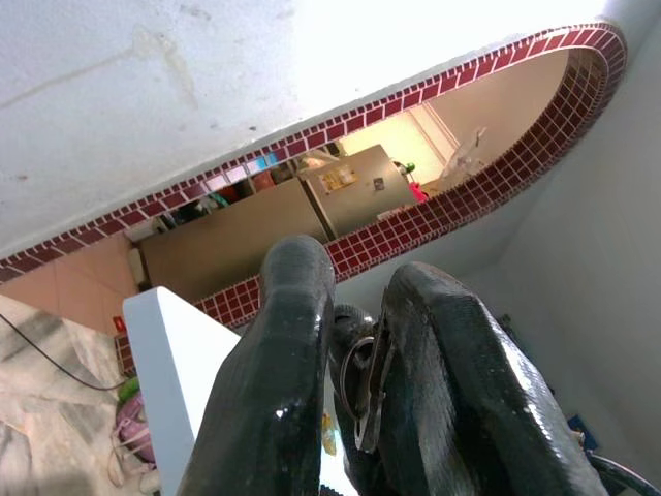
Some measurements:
Operator: Pixel x=182, y=313 and pixel x=219, y=98: which one is nearer to the camera?
Robot: Pixel x=182, y=313
Operator: Could you estimate how far pixel x=287, y=56 is from the camera?
Robot: 79.5 cm
Operator: Which one is deeper in the image, pixel x=31, y=264 or pixel x=589, y=106?
Robot: Pixel x=589, y=106
Operator: Between pixel x=287, y=56 and pixel x=182, y=313, how far is it?
Robot: 54.6 cm
Operator: What's the distance to pixel x=289, y=122 from the camera position?
Robot: 91.9 cm
Operator: Looking at this photo, what's the depth of pixel x=417, y=267?
Robot: 9.1 cm
Operator: how far is pixel x=417, y=267 from pixel x=289, y=122 in real life
Robot: 88.1 cm
